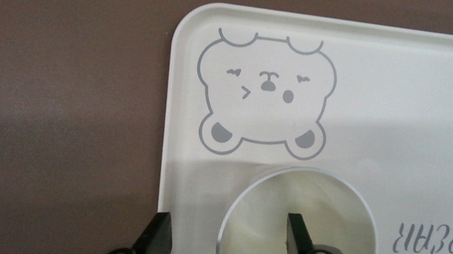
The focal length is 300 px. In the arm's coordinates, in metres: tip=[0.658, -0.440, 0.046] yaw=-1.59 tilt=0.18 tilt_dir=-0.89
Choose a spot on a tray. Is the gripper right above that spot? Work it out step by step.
Tray: at (372, 112)
Where the gripper would land: (226, 226)
Gap right in the picture ≈ 0.117 m
Gap up in the picture ≈ 0.071 m
Picture right, in the arm's axes = (cos(yaw), sin(yaw)) = (cos(-1.59), sin(-1.59)) = (-0.019, -1.000)
Picture up, in the arm's axes = (-sin(yaw), cos(yaw)) = (1.000, -0.019)
Move = gap right × picture right + gap up × picture up = 0.117 × (-0.019, -1.000) + 0.071 × (1.000, -0.019) = (0.069, -0.118) m
Goal = tip + move = (0.658, -0.440) + (0.069, -0.118) = (0.727, -0.558) m
Length of the move = √(0.069² + (-0.118)²) = 0.137 m
Lined up (within 0.02 m)? 0.137 ≥ 0.02, so no
